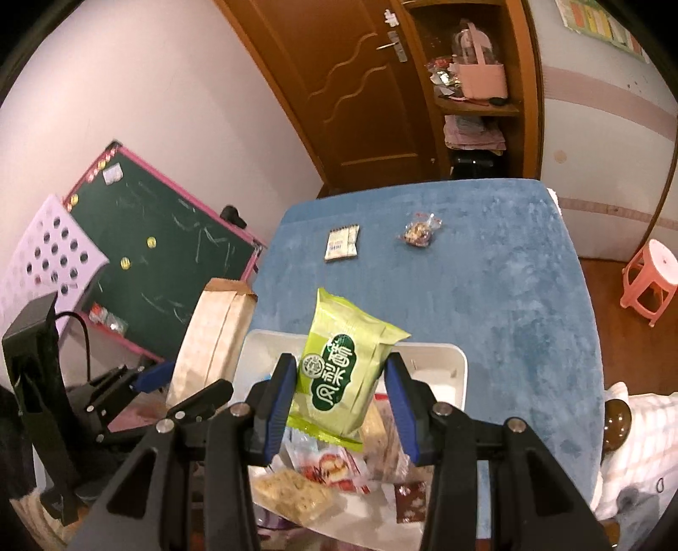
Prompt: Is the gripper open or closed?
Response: Partly open, around a packet

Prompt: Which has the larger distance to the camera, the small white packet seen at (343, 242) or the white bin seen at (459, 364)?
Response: small white packet

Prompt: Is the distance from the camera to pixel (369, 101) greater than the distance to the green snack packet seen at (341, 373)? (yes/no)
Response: yes

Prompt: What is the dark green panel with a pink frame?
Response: A chalkboard

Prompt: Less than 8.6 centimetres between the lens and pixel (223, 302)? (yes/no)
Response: no

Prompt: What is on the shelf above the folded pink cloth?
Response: A pink bag

